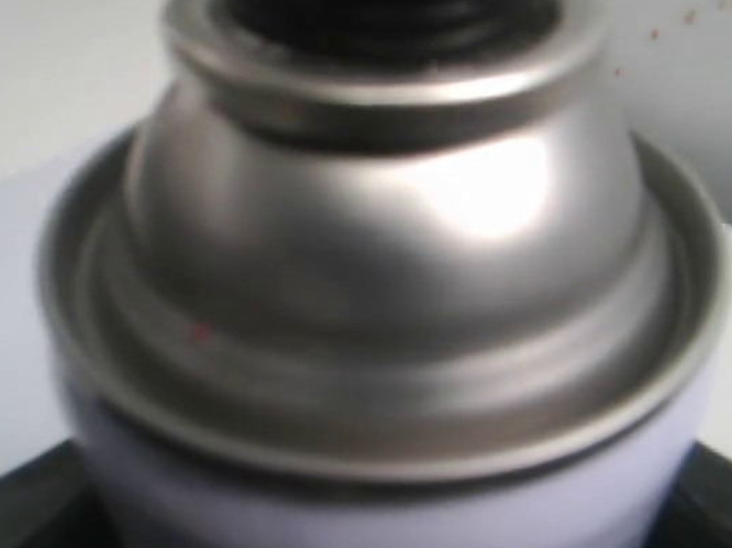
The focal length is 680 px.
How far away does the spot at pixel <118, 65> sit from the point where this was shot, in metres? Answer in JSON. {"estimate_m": 0.567}
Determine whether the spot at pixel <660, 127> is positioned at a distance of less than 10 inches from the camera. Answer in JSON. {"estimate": false}
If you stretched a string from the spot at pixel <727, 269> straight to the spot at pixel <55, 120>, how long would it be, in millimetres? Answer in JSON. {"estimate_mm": 456}
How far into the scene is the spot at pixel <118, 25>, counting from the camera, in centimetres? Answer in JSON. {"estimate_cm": 62.9}
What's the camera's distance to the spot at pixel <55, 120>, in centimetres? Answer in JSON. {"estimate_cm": 50.2}
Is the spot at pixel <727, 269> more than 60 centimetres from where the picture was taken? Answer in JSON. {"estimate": false}
